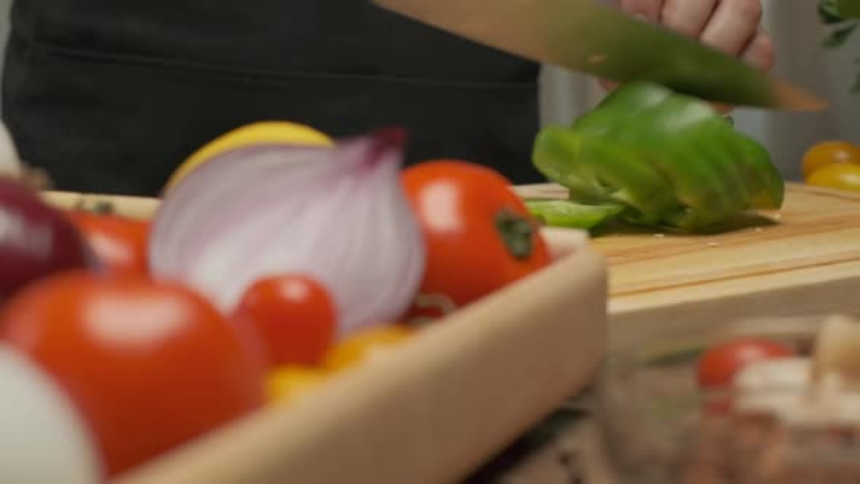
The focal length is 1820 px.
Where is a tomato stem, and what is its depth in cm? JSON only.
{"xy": [516, 233], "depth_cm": 58.1}
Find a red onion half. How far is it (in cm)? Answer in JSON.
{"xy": [298, 225], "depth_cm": 51.4}
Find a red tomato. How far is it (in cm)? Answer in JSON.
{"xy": [471, 229], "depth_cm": 56.9}
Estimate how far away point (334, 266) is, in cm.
51.3
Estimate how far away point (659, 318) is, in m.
0.728
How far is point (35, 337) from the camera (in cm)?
41.7
